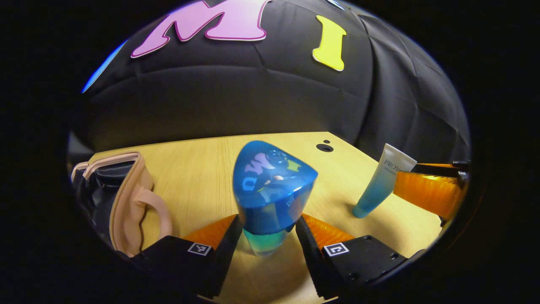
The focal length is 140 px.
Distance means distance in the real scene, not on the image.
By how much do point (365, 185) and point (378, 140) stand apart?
1.516 feet

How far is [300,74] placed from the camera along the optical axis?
1.072ft

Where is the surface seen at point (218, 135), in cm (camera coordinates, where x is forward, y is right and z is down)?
(39.9, -16.8, -6.7)

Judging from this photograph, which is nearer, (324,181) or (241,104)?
(324,181)

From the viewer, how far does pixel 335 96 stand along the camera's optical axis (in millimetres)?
419

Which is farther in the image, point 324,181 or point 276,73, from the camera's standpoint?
point 276,73

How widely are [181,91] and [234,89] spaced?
5.58 inches

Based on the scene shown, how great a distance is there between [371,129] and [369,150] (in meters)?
0.123

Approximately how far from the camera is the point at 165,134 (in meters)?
0.319

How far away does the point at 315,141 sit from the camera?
17.11 inches

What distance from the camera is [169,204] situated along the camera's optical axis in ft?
0.548

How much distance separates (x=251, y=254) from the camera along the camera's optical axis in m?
0.119

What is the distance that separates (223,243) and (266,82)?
38.2 centimetres

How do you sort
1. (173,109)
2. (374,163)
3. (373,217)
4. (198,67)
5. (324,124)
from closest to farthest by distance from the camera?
1. (373,217)
2. (198,67)
3. (173,109)
4. (374,163)
5. (324,124)

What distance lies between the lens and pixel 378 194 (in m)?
0.129

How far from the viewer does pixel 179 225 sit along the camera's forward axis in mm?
138

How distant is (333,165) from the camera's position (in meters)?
0.315

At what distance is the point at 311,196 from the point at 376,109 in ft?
2.035

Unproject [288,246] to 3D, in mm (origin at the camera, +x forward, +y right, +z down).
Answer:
(130, 19, 126)

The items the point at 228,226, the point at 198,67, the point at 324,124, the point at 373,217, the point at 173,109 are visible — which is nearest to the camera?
the point at 228,226

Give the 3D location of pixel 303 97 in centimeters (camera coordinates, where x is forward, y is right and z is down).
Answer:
(38.8, 9.7, -20.5)

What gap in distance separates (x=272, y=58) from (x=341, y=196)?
0.396 meters

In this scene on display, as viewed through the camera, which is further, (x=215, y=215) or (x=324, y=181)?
(x=324, y=181)
